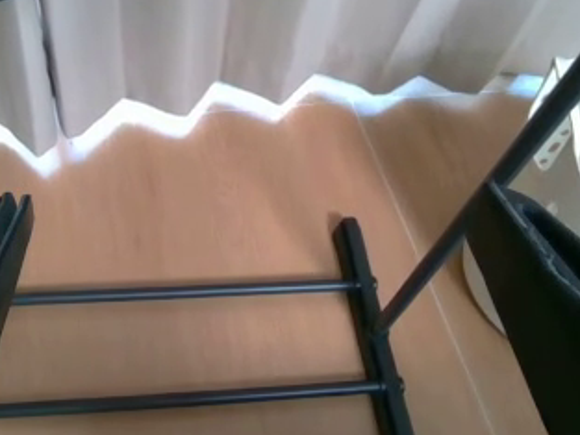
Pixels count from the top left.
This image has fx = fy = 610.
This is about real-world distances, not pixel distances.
Q: How much distance lies between the spot at pixel column 271, row 95 and the spot at pixel column 421, row 145, point to point?
A: Approximately 312 millimetres
Q: The spot at pixel column 440, row 137 closer than the spot at pixel column 214, row 276?
A: No
Q: Looking at this photo, what's the depth of the spot at pixel column 278, row 224?
A: Approximately 1037 millimetres
Q: Say the depth of the spot at pixel column 139, row 311.
A: Approximately 893 millimetres
Q: What's the length of the vector from the spot at pixel column 458, row 0 to the spot at pixel column 214, row 276?
A: Approximately 630 millimetres
Q: What distance separates the spot at pixel column 440, row 137 from the spot at pixel column 278, row 224?
A: Approximately 397 millimetres
